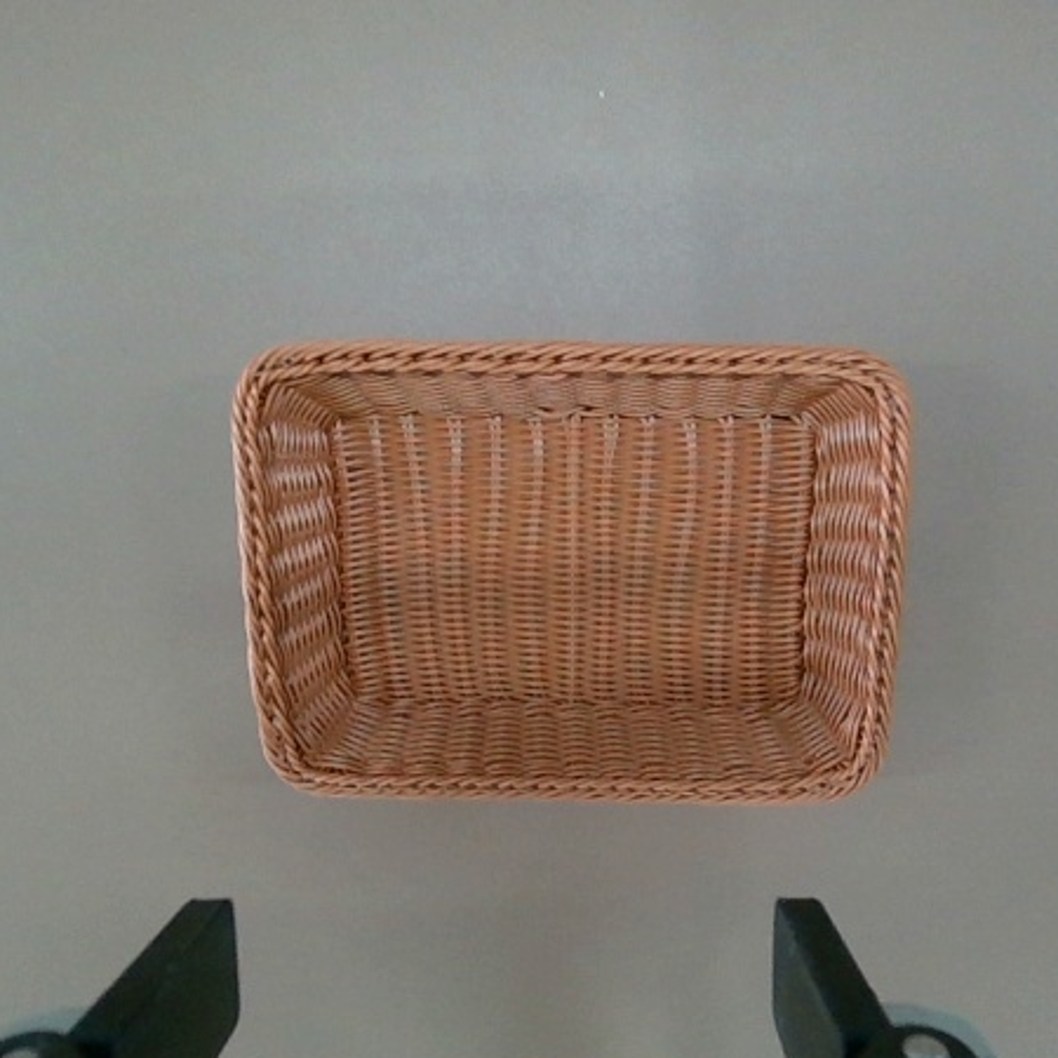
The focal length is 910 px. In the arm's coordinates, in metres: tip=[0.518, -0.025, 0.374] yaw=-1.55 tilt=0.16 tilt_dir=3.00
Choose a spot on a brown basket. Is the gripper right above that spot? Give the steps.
Brown basket: pixel (548, 570)
Going straight down, the gripper lands at: (562, 523)
Error right in the picture ≈ -0.009 m
Error up in the picture ≈ -0.027 m
Picture right, in the arm's axes = (cos(yaw), sin(yaw)) = (cos(-1.55), sin(-1.55)) = (0.021, -1.000)
Picture up, in the arm's axes = (-sin(yaw), cos(yaw)) = (1.000, 0.021)
Move = error right · picture right + error up · picture up = -0.009 · (0.021, -1.000) + (-0.027) · (1.000, 0.021) = (-0.027, 0.008) m
New position = tip + move = (0.518, -0.025) + (-0.027, 0.008) = (0.491, -0.017) m
Length of the move = √((-0.027)² + 0.008²) = 0.028 m
Lined up (within 0.02 m)? 0.028 ≥ 0.02, so no
